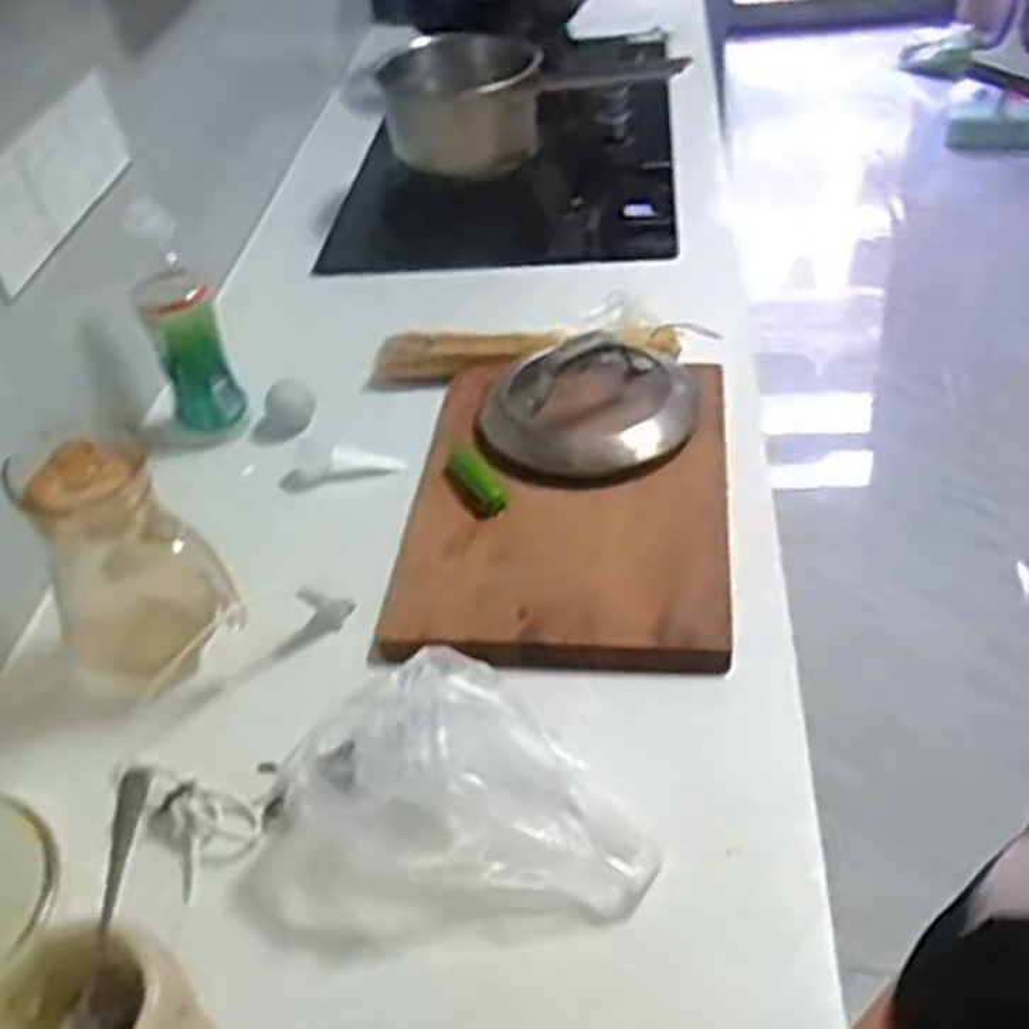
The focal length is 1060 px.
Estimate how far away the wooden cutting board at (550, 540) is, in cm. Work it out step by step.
Endpoints: (377, 618), (731, 615)
Physical size ≈ 29.0 cm
Apparent size = √((731 - 377)² + (618 - 615)²) = 354 px
Depth = focal length × physical size / apparent size = 1060 × 29.0 / 354 = 86.8 cm
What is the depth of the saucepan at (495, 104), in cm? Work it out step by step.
Endpoints: (394, 53), (666, 81)
Physical size ≈ 33.4 cm
Apparent size = √((666 - 394)² + (81 - 53)²) = 273 px
Depth = focal length × physical size / apparent size = 1060 × 33.4 / 273 = 129.7 cm
